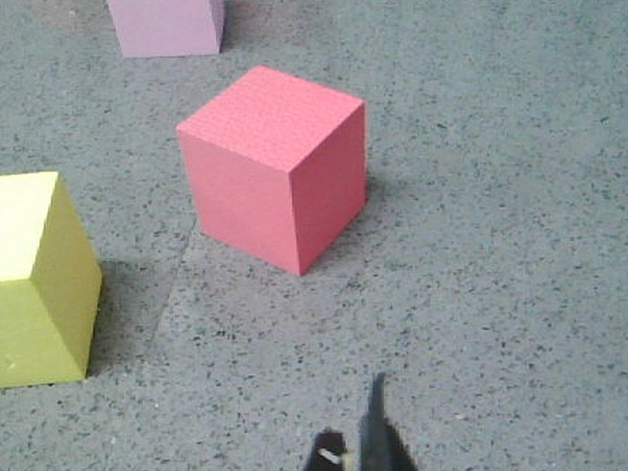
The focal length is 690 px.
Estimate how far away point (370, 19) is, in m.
0.491
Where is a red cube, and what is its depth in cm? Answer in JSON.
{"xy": [273, 150], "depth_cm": 28.9}
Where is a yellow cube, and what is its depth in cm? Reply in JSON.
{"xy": [0, 277], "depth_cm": 24.2}
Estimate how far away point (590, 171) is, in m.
0.372
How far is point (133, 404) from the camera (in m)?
0.279
